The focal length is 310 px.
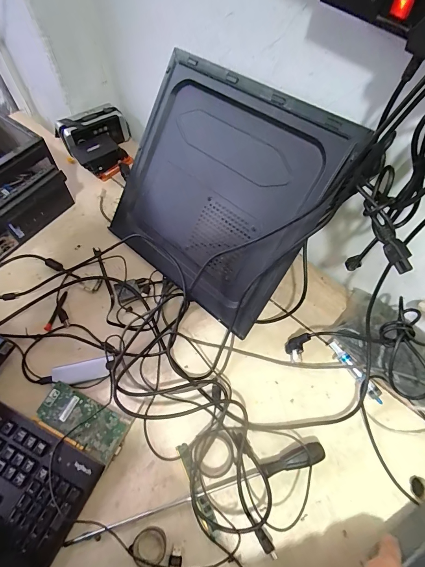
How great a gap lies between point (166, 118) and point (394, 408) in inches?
25.68

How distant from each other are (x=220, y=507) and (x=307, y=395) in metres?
0.224

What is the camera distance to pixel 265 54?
0.438 metres

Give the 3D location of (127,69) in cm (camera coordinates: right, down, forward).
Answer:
(-23.5, -59.1, 86.6)

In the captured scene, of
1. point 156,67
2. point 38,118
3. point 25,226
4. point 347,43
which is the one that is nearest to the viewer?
point 347,43

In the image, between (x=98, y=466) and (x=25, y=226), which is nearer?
(x=98, y=466)

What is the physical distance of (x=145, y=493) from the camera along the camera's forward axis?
473 millimetres

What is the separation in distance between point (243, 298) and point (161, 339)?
159mm

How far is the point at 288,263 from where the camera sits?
48.5cm

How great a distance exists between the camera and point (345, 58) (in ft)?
1.247

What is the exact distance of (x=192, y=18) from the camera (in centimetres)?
78.8

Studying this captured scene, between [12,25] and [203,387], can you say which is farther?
[12,25]

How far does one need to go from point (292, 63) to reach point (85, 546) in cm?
72.2

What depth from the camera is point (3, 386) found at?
1.710 ft

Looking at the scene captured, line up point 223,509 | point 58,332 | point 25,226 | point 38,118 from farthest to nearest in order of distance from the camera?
point 38,118 → point 25,226 → point 58,332 → point 223,509

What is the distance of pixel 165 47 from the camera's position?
821mm

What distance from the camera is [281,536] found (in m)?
0.454

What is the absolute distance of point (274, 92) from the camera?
1.474ft

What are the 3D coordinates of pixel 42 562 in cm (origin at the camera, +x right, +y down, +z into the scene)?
(-22.7, 37.3, 41.8)

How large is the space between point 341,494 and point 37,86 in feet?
3.441

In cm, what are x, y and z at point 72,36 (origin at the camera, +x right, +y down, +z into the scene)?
(-30.3, -53.3, 67.6)

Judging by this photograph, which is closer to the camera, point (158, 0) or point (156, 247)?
point (156, 247)

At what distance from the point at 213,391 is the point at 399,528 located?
324 mm
